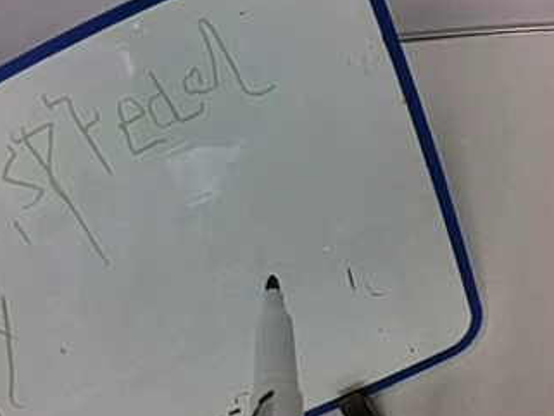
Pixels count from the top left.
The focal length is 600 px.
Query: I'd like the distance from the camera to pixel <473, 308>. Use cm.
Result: 27.7 centimeters
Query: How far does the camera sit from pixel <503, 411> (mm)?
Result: 271 millimeters
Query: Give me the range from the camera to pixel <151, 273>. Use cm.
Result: 24.7 centimeters
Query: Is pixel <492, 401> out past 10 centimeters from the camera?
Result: yes
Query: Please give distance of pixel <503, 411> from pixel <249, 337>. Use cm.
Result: 13.3 centimeters
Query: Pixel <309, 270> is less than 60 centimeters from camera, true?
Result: yes
